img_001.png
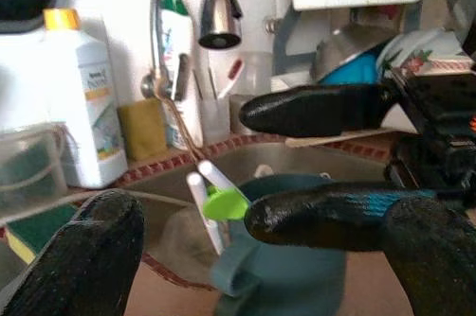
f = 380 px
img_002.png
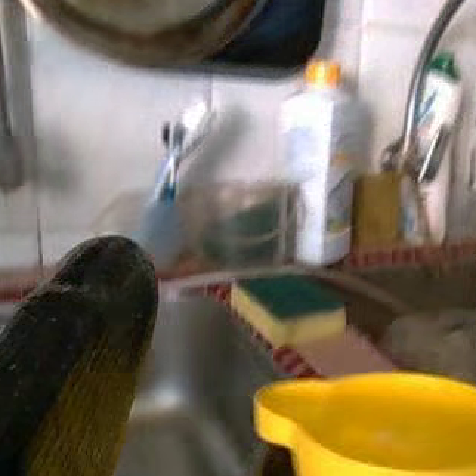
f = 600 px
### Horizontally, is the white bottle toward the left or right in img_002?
right

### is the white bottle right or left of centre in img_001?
left

